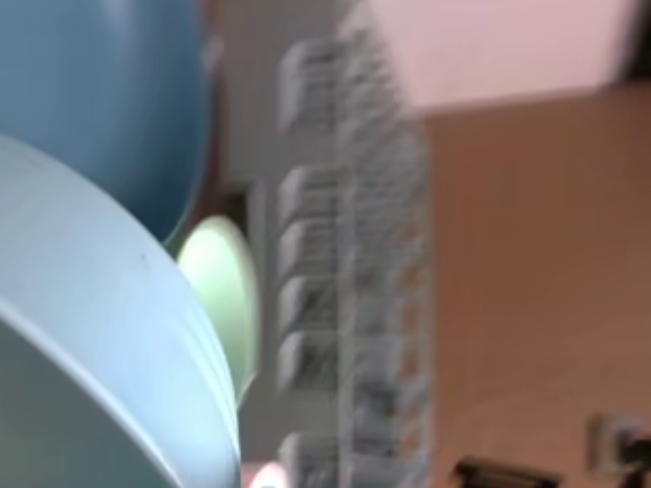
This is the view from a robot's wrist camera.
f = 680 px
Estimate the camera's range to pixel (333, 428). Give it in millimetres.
459 mm
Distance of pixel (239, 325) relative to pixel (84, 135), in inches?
6.2 in
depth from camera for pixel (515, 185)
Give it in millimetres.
1130 mm
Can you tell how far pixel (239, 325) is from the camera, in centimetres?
43.2 cm
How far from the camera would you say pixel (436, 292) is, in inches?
44.3 in
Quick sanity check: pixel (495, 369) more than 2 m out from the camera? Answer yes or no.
no
